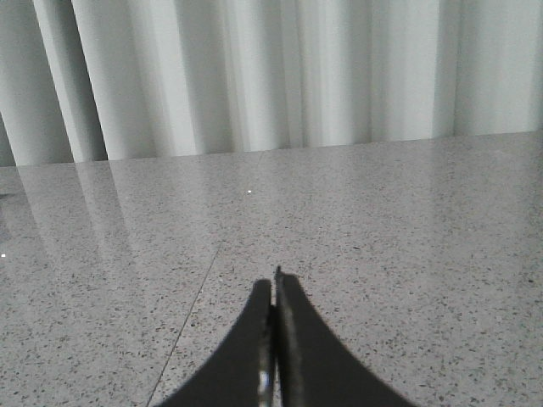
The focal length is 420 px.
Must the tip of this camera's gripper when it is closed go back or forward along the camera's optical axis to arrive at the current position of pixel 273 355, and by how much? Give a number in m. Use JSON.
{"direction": "back", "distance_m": 0.030}

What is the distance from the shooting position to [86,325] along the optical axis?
293mm

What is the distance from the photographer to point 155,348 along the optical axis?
262mm

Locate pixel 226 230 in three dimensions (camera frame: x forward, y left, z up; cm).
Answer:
(41.7, 4.2, -3.7)

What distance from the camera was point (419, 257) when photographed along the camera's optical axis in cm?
33.4

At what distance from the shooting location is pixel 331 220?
0.413 m

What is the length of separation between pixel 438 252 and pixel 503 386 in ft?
0.450

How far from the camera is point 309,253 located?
0.355 m

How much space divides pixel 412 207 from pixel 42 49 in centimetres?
66.2

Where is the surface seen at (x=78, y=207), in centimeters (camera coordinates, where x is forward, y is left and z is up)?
(52.5, 23.8, -1.7)

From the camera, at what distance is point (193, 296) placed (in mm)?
313

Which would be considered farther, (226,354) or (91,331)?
(91,331)

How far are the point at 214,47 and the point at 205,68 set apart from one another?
3.5 centimetres

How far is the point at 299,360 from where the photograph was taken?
74 millimetres

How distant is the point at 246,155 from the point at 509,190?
38.0 centimetres

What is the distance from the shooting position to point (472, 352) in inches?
9.28

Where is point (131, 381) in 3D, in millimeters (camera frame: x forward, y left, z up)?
(239, 78, -107)

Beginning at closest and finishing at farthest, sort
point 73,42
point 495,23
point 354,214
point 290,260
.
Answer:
point 290,260, point 354,214, point 495,23, point 73,42

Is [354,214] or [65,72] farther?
[65,72]

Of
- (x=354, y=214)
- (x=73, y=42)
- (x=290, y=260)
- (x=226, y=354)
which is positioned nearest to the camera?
(x=226, y=354)

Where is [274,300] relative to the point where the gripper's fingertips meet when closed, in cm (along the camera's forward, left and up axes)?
(11.4, 0.0, -2.7)

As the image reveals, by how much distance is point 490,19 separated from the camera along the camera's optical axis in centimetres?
62.2

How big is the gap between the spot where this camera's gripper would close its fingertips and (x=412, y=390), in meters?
0.139

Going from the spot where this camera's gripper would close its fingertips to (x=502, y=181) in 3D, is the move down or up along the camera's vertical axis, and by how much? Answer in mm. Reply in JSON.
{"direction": "up", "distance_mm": 46}

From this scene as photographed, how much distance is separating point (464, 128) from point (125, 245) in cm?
56.7

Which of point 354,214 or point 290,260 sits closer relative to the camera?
point 290,260

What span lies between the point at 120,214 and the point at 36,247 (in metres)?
0.092
